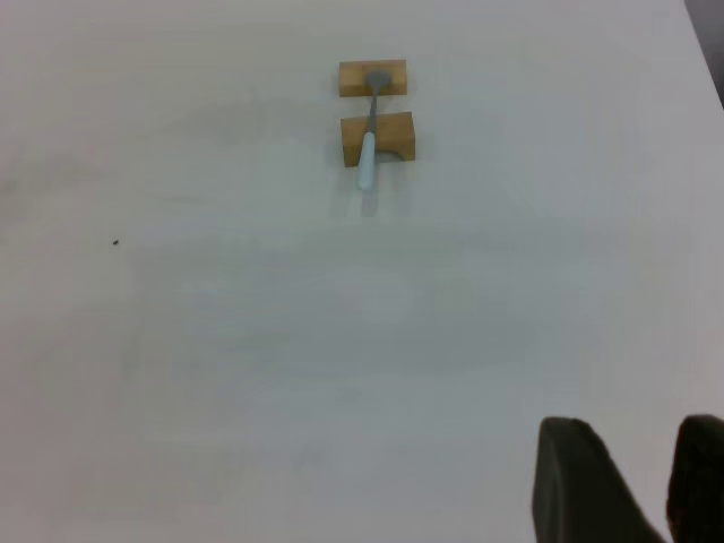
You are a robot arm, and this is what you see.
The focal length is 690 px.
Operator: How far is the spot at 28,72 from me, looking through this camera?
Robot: 65.7 cm
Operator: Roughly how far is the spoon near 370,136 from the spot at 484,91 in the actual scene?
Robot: 13.2 cm
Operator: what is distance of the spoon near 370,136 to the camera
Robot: 55.6 cm
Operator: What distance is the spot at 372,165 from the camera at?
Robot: 54.9 cm
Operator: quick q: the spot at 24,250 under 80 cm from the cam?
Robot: yes
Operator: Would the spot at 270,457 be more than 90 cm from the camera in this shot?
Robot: no
